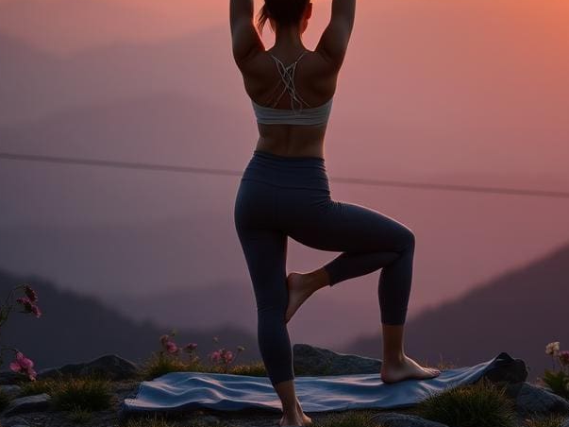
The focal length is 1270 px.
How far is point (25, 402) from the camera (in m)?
7.309
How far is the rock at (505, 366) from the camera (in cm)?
699.2
